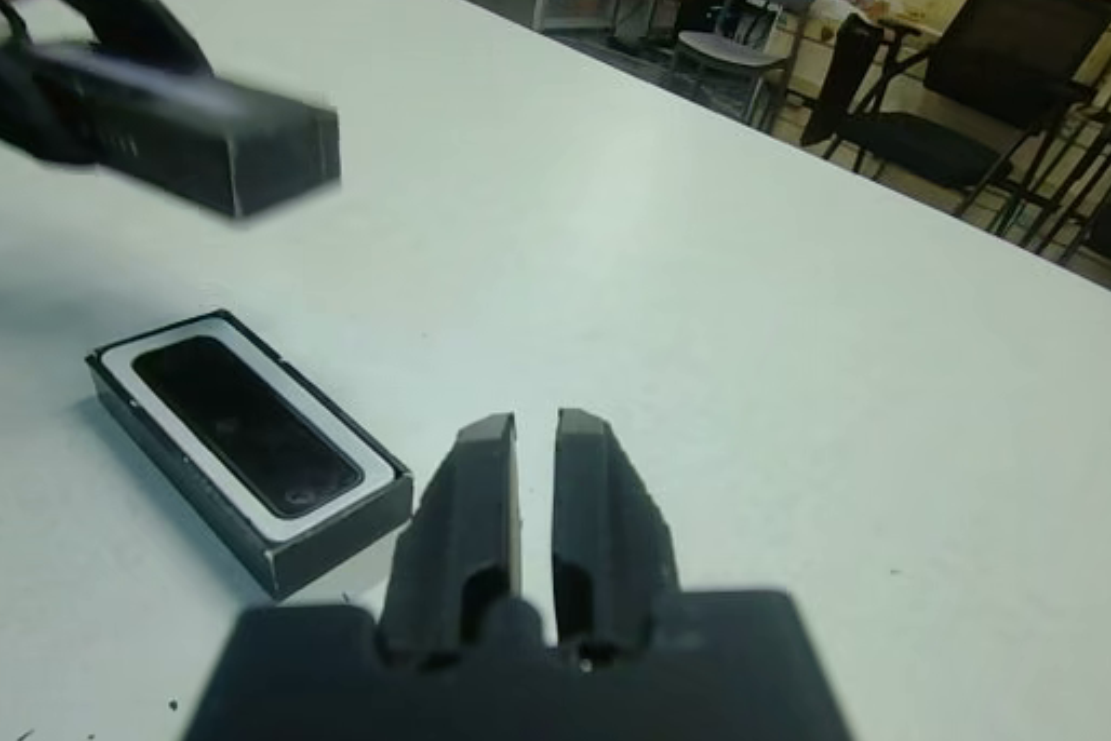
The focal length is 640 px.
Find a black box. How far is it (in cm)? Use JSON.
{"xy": [266, 459], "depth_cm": 19.0}
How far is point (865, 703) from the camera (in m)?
0.194
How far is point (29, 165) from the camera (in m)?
0.337
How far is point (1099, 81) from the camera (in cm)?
246.1
